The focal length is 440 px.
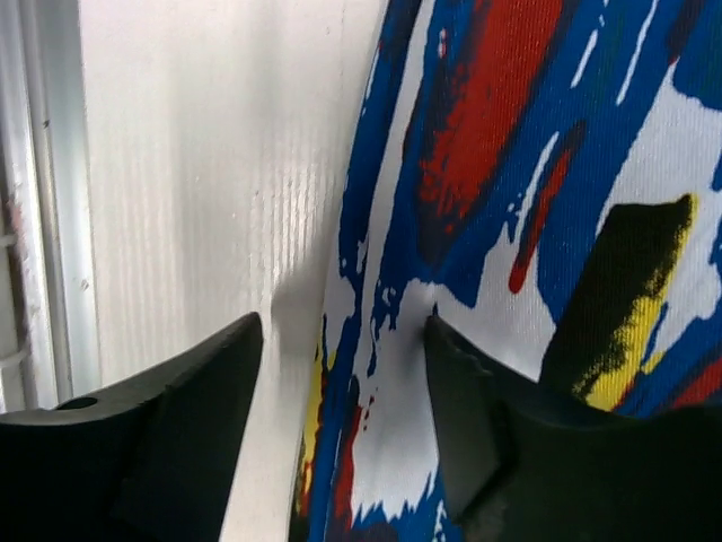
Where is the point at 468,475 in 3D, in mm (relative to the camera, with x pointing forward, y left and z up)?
(87, -21, -39)

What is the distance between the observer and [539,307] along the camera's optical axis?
0.145 m

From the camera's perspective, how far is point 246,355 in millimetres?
123

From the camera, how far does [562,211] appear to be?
0.438ft

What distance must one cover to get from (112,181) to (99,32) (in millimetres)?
48

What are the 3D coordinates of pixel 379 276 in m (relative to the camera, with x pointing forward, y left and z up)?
(0.146, -0.006, 0.001)

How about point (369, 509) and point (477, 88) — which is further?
point (369, 509)

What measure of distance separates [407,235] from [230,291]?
0.067m

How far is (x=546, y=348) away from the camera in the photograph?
0.149m

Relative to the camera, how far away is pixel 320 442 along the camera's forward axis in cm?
16.6

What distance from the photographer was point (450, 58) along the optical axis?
4.97 inches

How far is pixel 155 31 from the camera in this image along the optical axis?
140 mm

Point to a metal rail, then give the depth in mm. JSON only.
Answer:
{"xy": [45, 168], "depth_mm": 158}

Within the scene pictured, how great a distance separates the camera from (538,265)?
0.139 meters

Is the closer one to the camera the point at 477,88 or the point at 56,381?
the point at 477,88

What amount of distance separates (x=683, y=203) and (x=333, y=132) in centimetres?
10.7

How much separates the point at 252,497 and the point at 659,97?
19.9 centimetres
